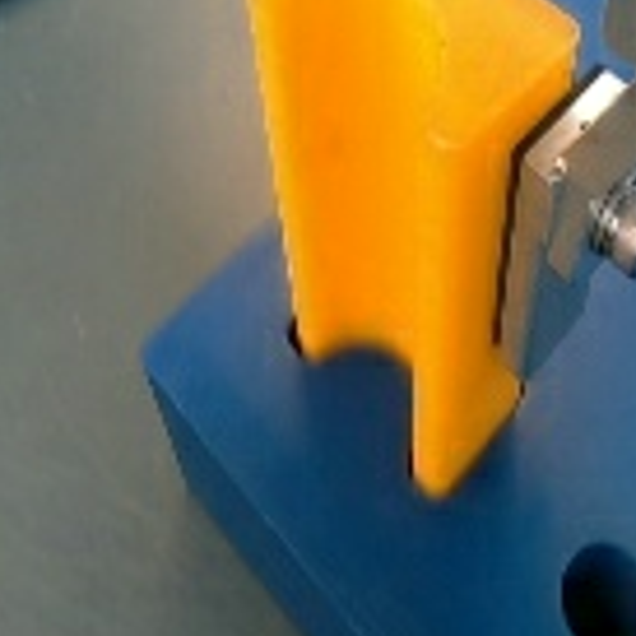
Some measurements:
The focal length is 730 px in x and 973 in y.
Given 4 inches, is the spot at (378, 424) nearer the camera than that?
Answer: no
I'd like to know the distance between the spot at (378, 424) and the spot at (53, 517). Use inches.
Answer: around 4.1 inches
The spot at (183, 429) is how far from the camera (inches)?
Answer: around 7.0 inches
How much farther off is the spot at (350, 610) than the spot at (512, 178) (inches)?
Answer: around 1.1 inches
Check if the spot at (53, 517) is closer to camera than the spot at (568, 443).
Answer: no
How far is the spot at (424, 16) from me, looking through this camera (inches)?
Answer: around 4.6 inches
